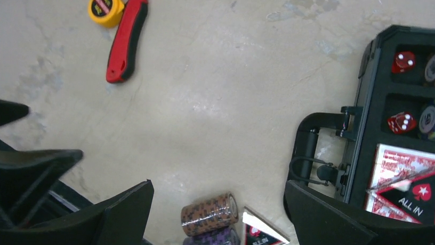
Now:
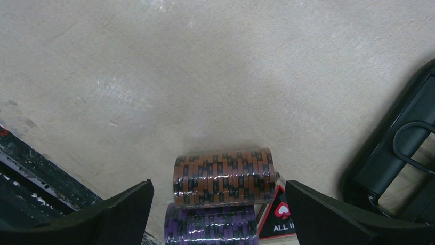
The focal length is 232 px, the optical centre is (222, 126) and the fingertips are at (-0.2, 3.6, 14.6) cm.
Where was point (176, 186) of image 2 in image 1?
[183, 221]
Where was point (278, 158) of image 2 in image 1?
[242, 196]
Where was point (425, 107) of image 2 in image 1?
[302, 148]
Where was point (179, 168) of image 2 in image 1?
[183, 211]
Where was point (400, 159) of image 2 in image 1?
[303, 181]
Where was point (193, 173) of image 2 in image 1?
[190, 212]
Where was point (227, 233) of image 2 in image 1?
out of view
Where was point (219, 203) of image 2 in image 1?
[206, 226]
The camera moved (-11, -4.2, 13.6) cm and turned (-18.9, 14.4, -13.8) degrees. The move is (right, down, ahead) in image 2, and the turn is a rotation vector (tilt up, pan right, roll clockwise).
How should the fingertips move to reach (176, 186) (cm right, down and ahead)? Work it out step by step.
Same point in image 1: (183, 221)
Lens distortion: small
Without the rotation = (183, 221) rotated by (18.9, -14.4, 13.8) degrees = (111, 125)
Shift in x = 111 - 176 = -65 px
Pixels from centre = 111 - 222 = -111 px
Depth = (focal length × move right - pixels from centre × move ahead) / shift = (232 × (-11) - (-111) × 13.6) / (-65) = (-2552 - (-1509.6)) / (-65) = -1042.4 / (-65) = 16.0 cm
Right of the camera = (x - centre x) × depth / focal length = (176 - 222) × 16.0 / 232 = -3.2 cm
Down from the camera = (y - centre y) × depth / focal length = (186 - 126) × 16.0 / 232 = 4.1 cm
From the fingertips = (right, down, depth) - fingertips = (-3.2, 4.1, 16.0) - (-0.2, 3.6, 14.6) = (-3.0, 0.5, 1.4) cm
Between the fingers? maybe
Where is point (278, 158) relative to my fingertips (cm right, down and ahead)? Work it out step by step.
Same point in image 1: (242, 196)
Lens distortion: small
Without the rotation = (242, 196) rotated by (18.9, -14.4, 13.8) degrees = (176, 114)
Shift in x = 176 - 278 = -102 px
Pixels from centre = 176 - 222 = -46 px
Depth = (focal length × move right - pixels from centre × move ahead) / shift = (232 × (-11) - (-46) × 13.6) / (-102) = (-2552 - (-625.6)) / (-102) = -1926.4 / (-102) = 18.9 cm
Right of the camera = (x - centre x) × depth / focal length = (278 - 222) × 18.9 / 232 = 4.6 cm
Down from the camera = (y - centre y) × depth / focal length = (158 - 126) × 18.9 / 232 = 2.6 cm
From the fingertips = (right, down, depth) - fingertips = (4.6, 2.6, 18.9) - (-0.2, 3.6, 14.6) = (4.8, -1.0, 4.3) cm
Between the fingers? no
